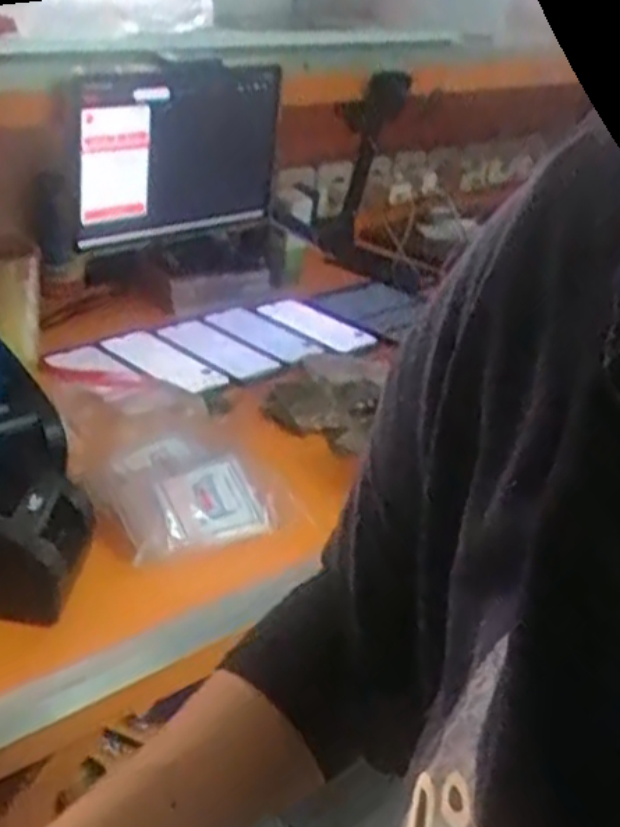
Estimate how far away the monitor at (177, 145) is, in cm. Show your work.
Edge pixels: (73, 157), (276, 157)
Real size ≈ 20.1 cm
Apparent size = 276 - 73 = 203 px
Focal length ≈ 980 px
Distance from the camera = focal length × real size / apparent size = 980 × 20.1 / 203 = 97.0 cm
